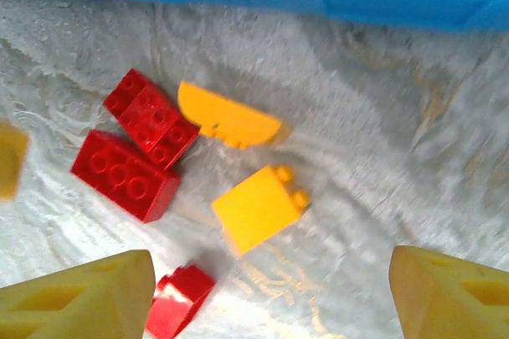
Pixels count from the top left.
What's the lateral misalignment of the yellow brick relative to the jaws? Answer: 0.6 cm left
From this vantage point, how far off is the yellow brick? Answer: approx. 16.9 cm
